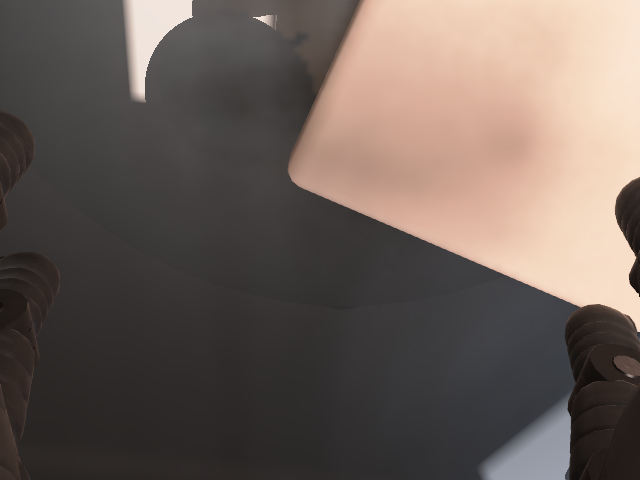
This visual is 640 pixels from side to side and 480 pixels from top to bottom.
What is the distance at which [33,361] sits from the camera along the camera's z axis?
118mm

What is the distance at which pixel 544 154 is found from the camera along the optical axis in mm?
210

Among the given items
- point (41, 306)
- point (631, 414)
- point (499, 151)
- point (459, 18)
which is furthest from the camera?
point (499, 151)

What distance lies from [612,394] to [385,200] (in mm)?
123

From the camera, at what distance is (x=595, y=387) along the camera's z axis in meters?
0.117

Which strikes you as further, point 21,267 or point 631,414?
point 21,267

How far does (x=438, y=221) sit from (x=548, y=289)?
2.40 inches

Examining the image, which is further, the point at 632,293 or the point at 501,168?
the point at 632,293

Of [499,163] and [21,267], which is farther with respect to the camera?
[499,163]

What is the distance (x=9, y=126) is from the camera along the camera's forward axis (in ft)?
0.388

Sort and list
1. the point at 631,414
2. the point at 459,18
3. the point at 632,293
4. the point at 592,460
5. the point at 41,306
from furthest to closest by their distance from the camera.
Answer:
the point at 632,293 → the point at 459,18 → the point at 41,306 → the point at 592,460 → the point at 631,414

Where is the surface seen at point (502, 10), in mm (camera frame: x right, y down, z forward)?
(61, -77, 185)

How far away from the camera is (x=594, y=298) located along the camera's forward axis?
0.241 meters

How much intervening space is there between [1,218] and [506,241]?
0.185 meters

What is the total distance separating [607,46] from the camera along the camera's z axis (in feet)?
0.622

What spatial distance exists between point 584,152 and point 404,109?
70mm

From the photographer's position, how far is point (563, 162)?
211 millimetres

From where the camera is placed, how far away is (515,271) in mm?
237

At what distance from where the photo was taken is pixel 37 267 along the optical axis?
0.137m

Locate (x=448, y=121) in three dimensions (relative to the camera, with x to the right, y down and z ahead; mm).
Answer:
(48, -44, 205)

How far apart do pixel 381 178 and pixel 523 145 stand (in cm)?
5.4

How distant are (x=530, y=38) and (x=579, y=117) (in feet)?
0.117

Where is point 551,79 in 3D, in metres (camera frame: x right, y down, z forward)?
(0.082, -0.057, 0.196)
